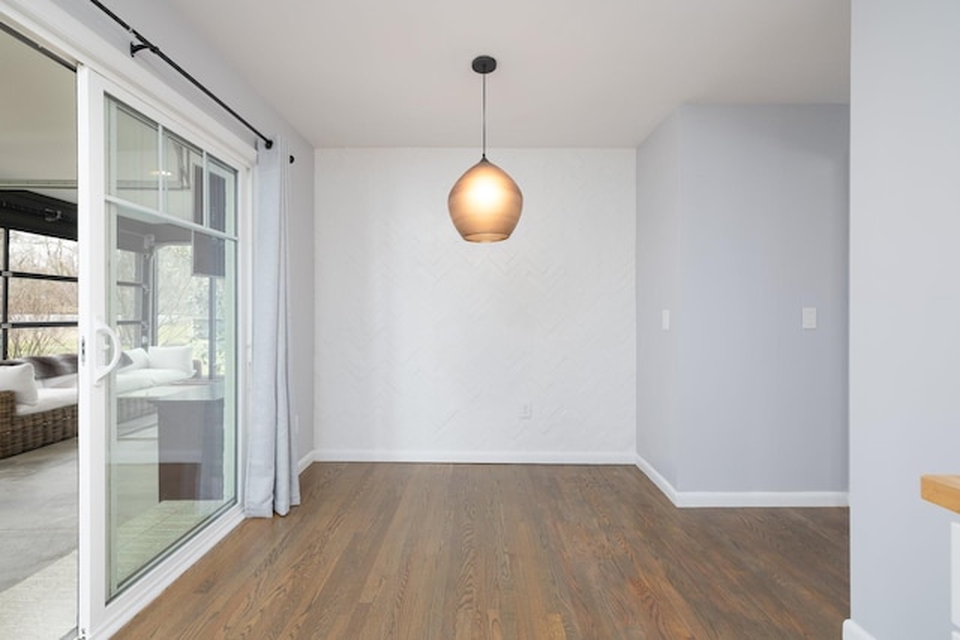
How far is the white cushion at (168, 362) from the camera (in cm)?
236.5
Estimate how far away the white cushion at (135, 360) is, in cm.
210.2
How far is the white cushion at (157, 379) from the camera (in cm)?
217.0
